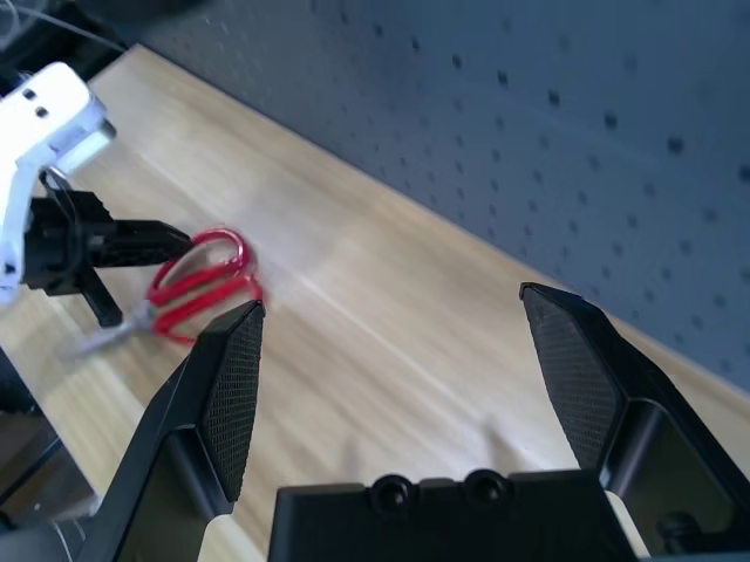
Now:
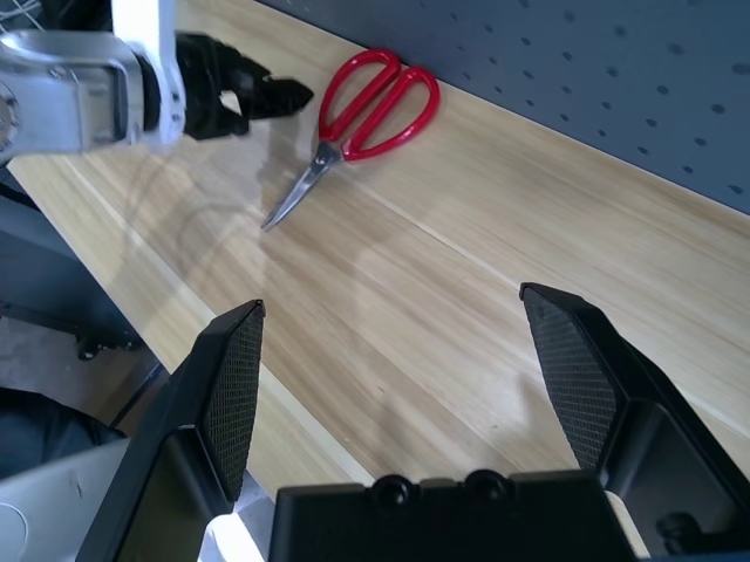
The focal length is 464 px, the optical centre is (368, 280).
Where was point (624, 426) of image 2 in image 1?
on the gripper
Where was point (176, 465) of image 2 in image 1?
on the gripper
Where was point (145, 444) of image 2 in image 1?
on the gripper
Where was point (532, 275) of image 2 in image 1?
[459, 380]
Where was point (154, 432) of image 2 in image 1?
on the gripper
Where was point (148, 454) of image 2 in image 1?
on the gripper
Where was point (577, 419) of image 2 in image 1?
on the gripper
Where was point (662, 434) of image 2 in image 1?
on the gripper
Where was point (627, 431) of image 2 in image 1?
on the gripper
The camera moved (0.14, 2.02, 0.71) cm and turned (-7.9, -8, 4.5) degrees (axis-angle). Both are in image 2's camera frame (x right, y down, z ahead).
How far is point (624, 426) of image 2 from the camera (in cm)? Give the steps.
Match in image 1: it moves with the camera, so can't triangulate
Estimated depth ≈ 8.2 cm
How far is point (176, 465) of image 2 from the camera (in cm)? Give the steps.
Match in image 1: it moves with the camera, so can't triangulate
Estimated depth ≈ 8.0 cm
